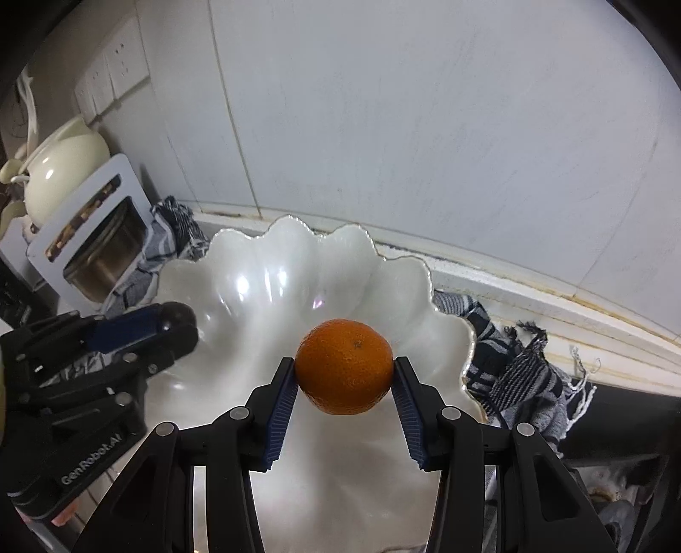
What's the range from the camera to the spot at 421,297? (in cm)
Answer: 18.9 cm
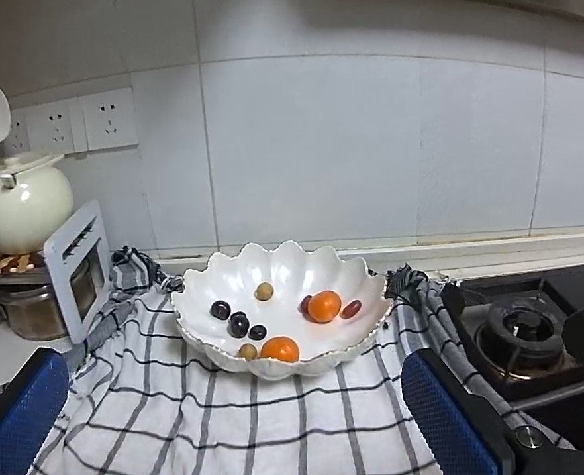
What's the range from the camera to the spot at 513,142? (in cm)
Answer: 63.1 cm
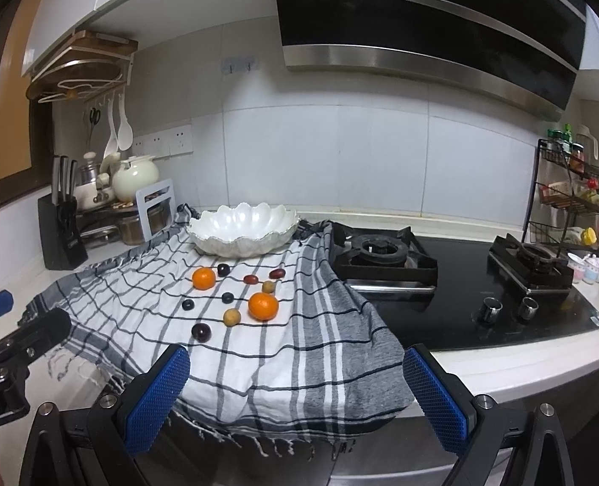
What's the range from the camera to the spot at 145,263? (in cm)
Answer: 56.0 cm
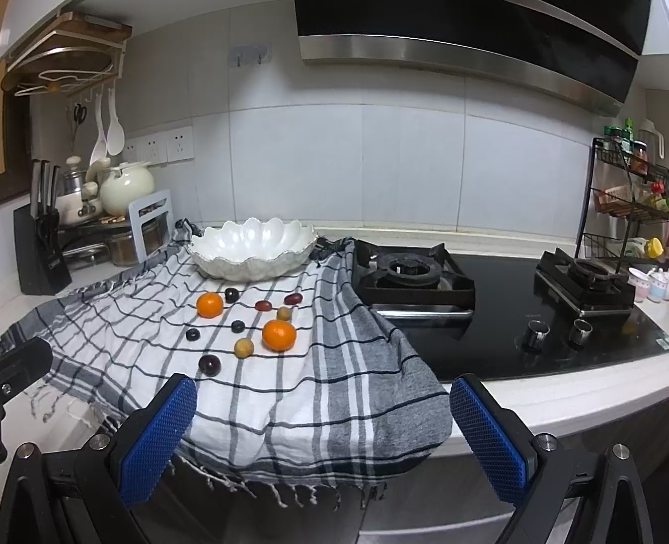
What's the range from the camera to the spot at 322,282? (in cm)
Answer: 56.7 cm
